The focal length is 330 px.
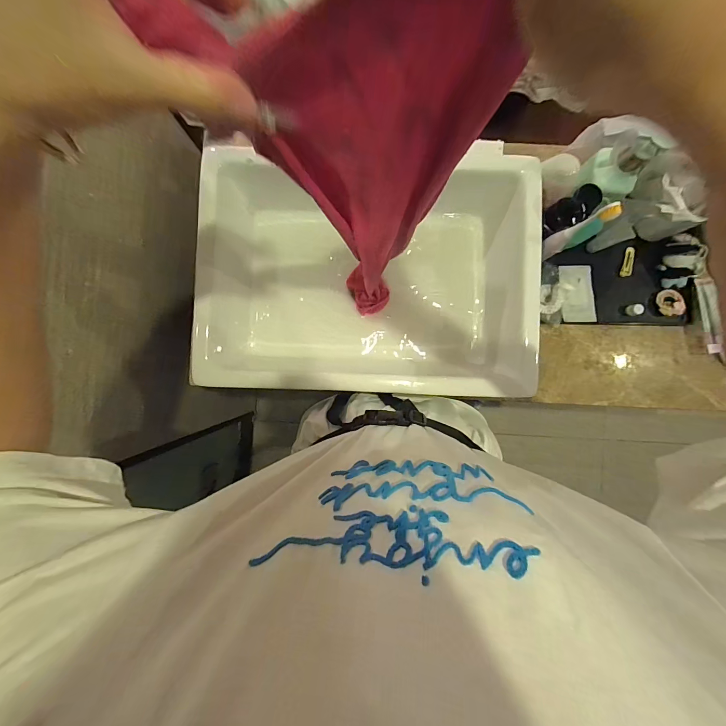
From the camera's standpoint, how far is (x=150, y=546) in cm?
20.9

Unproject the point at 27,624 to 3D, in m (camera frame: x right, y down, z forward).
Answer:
(-0.166, 0.129, 0.161)

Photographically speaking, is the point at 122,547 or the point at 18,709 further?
the point at 122,547

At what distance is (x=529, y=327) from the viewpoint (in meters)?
0.48

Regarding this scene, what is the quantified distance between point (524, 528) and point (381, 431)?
20.2 centimetres

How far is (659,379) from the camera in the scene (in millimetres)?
605

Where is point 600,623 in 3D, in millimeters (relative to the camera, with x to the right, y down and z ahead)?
(112, 123, 154)

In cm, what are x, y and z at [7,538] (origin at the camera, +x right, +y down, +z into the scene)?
(-19.6, 9.7, 18.0)

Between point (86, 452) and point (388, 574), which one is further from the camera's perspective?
point (86, 452)

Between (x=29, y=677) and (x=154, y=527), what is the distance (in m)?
0.08

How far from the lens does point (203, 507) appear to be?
0.809 ft

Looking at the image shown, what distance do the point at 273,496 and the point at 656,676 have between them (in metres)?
0.24

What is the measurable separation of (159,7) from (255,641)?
284 mm

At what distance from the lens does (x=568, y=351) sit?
61.8cm

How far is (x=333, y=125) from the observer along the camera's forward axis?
0.666ft

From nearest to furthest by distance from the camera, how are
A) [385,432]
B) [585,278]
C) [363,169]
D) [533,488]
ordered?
[363,169] → [533,488] → [385,432] → [585,278]

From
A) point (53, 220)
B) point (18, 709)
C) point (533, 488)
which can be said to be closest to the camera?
point (18, 709)

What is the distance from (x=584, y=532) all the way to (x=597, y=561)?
0.02m

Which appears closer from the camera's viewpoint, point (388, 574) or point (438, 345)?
point (388, 574)

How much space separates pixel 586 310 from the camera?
608mm

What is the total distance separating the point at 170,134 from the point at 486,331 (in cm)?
71.8

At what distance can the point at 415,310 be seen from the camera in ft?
1.97

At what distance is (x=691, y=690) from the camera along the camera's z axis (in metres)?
0.14
